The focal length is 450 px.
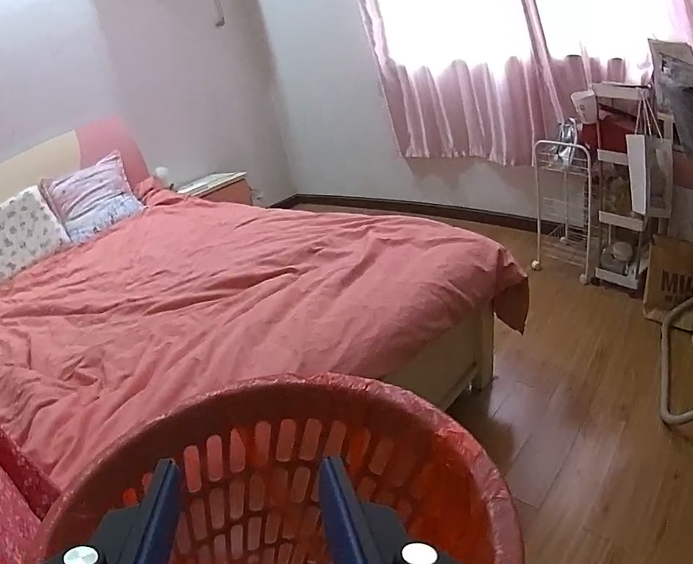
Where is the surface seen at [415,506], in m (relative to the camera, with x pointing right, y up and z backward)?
(0.050, -0.143, -0.270)

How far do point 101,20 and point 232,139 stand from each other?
3.750ft

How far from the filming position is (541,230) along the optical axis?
2.124 meters

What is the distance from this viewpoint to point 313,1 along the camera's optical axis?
7.778 feet

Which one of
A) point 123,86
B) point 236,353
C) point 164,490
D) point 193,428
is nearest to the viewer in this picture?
point 164,490

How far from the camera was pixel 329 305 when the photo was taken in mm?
868

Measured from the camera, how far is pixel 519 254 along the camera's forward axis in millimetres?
1995

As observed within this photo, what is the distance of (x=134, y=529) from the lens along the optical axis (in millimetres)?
75

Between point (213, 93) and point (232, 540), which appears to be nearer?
point (232, 540)

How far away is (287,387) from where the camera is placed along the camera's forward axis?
0.950 ft

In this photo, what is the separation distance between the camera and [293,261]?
3.678 feet

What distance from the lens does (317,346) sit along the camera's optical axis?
2.478 feet

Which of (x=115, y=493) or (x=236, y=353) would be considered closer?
(x=115, y=493)

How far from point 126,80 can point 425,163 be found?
1731 mm

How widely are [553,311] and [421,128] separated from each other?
4.076ft

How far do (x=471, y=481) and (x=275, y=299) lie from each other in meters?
0.755

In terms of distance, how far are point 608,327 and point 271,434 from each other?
1.484 m

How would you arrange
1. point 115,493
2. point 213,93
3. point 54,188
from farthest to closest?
point 213,93, point 54,188, point 115,493

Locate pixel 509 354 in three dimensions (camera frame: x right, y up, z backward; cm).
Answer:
(52.5, -20.9, -137.1)

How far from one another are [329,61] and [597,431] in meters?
2.383

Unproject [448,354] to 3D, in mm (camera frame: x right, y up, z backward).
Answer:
(237, -158, -1019)

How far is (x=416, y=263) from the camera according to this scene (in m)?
0.983

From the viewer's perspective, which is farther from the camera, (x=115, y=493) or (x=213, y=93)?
(x=213, y=93)
